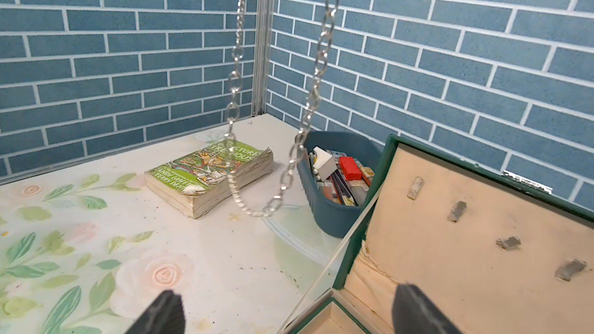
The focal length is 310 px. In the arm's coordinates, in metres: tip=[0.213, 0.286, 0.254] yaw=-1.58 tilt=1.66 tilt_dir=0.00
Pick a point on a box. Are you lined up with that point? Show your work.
Box: pixel (503, 243)
Spot straight below the gripper: below the image
Error right in the image ≈ 0.193 m
Error up in the image ≈ 0.137 m
Image right, in the arm's axes = (cos(yaw), sin(yaw)) = (cos(-1.58), sin(-1.58)) = (-0.009, -1.000)
Image up, in the arm's axes = (-sin(yaw), cos(yaw)) = (1.000, -0.009)
Move = error right × image right + error up × image up = 0.193 × (-0.009, -1.000) + 0.137 × (1.000, -0.009) = (0.135, -0.194) m
New position = tip + move = (0.213, 0.286) + (0.135, -0.194) = (0.348, 0.092) m
Length of the move = √(0.135² + (-0.194)²) = 0.236 m
Lined up (within 0.02 m)? 0.236 ≥ 0.02, so no
